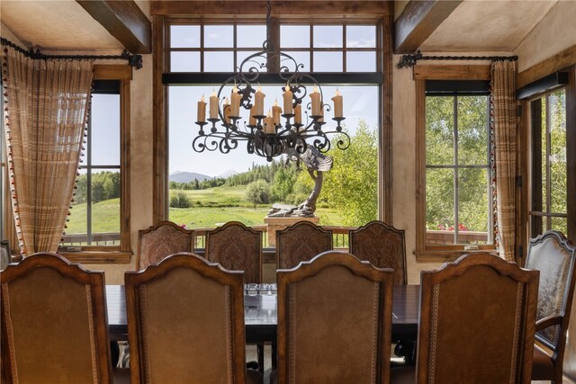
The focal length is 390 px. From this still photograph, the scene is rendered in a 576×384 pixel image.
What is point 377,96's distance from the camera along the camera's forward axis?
3588mm

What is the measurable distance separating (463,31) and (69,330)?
3.43 meters

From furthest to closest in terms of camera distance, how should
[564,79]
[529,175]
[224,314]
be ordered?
[529,175] > [564,79] > [224,314]

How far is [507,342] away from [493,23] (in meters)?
2.68

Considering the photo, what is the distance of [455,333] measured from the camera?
1.46 meters

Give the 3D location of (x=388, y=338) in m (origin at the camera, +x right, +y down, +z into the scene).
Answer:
(0.37, 0.54, 1.44)

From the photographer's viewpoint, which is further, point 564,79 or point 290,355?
point 564,79

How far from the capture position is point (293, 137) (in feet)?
6.82

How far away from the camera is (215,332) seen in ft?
4.63

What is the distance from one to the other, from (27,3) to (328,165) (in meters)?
2.66

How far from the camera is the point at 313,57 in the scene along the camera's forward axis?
359 cm

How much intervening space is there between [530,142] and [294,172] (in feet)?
6.66

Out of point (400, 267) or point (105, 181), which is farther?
point (105, 181)

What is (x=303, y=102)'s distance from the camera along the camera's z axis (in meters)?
3.61

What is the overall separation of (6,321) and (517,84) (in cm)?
388

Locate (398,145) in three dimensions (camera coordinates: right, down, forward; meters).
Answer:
(0.98, -0.42, 3.50)

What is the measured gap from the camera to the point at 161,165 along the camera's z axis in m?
3.48

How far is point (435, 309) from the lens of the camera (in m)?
1.44

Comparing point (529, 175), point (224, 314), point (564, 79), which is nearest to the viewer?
point (224, 314)

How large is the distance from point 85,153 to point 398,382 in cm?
310

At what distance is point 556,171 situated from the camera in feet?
9.82

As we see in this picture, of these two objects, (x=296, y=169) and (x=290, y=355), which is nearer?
(x=290, y=355)

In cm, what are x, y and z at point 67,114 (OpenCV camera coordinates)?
(-186, -65, 333)
